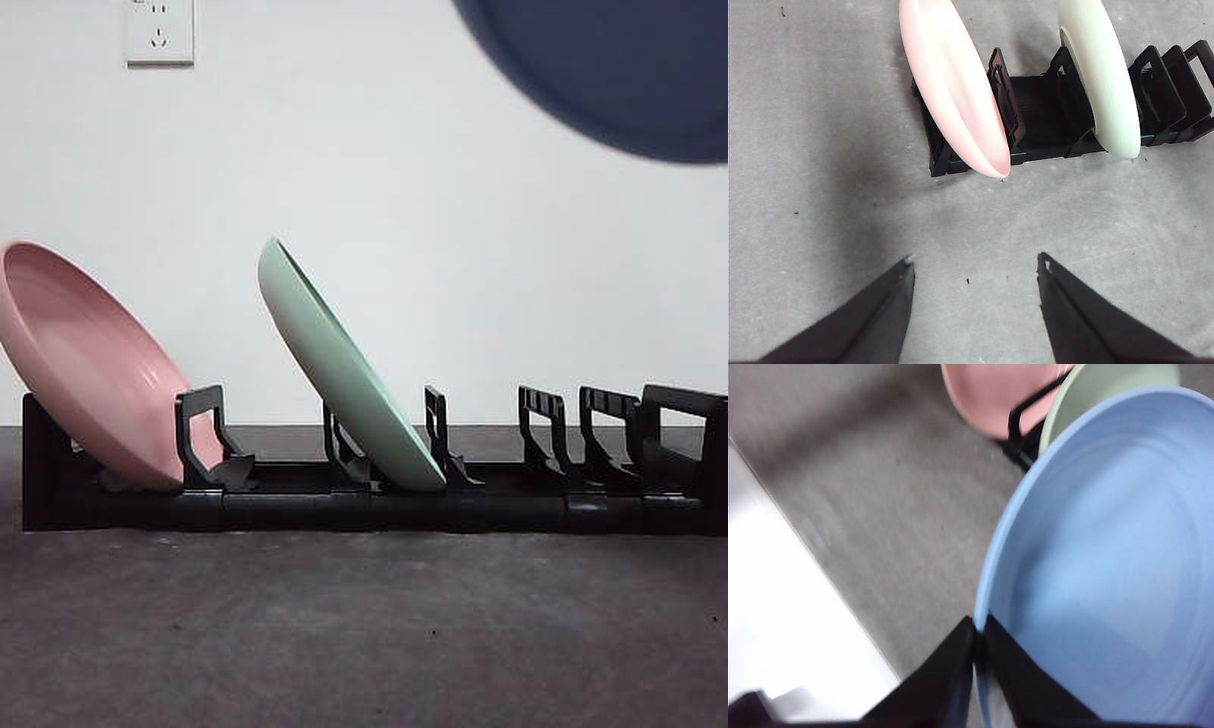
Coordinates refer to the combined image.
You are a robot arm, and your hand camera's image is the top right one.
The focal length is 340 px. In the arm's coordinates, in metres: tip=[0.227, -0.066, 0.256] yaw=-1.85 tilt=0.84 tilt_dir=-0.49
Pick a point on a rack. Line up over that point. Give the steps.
Rack: at (1047, 106)
Spot straight below the gripper: (921, 321)
Offset right in the image ~ 0.141 m
Offset up in the image ~ 0.258 m
Image right, in the arm's axes = (cos(yaw), sin(yaw)) = (cos(-1.85), sin(-1.85)) = (-0.276, -0.961)
Image up, in the arm's axes = (-sin(yaw), cos(yaw)) = (0.961, -0.276)
Move = offset right * image right + offset up * image up = 0.141 * (-0.276, -0.961) + 0.258 * (0.961, -0.276) = (0.209, -0.207) m
Goal = tip + move = (0.227, -0.066) + (0.209, -0.207) = (0.436, -0.273) m
Length of the move = sqrt(0.209**2 + (-0.207)**2) = 0.294 m
Lined up to begin with (within 0.02 m)? 0.294 >= 0.02, so no
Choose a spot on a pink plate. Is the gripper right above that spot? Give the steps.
Pink plate: at (956, 84)
Spot straight below the gripper: (921, 321)
Offset right in the image ~ 0.010 m
Offset up in the image ~ 0.205 m
Image right, in the arm's axes = (cos(yaw), sin(yaw)) = (cos(-1.85), sin(-1.85)) = (-0.276, -0.961)
Image up, in the arm's axes = (-sin(yaw), cos(yaw)) = (0.961, -0.276)
Move = offset right * image right + offset up * image up = 0.010 * (-0.276, -0.961) + 0.205 * (0.961, -0.276) = (0.194, -0.066) m
Goal = tip + move = (0.227, -0.066) + (0.194, -0.066) = (0.421, -0.132) m
Length of the move = sqrt(0.194**2 + (-0.066)**2) = 0.205 m
Lined up (within 0.02 m)? 0.205 >= 0.02, so no
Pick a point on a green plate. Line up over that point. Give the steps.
Green plate: at (1103, 75)
Spot straight below the gripper: (921, 321)
Offset right in the image ~ 0.129 m
Offset up in the image ~ 0.188 m
Image right, in the arm's axes = (cos(yaw), sin(yaw)) = (cos(-1.85), sin(-1.85)) = (-0.276, -0.961)
Image up, in the arm's axes = (-sin(yaw), cos(yaw)) = (0.961, -0.276)
Move = offset right * image right + offset up * image up = 0.129 * (-0.276, -0.961) + 0.188 * (0.961, -0.276) = (0.145, -0.176) m
Goal = tip + move = (0.227, -0.066) + (0.145, -0.176) = (0.372, -0.242) m
Length of the move = sqrt(0.145**2 + (-0.176)**2) = 0.228 m
Lined up to begin with (within 0.02 m)? 0.228 >= 0.02, so no
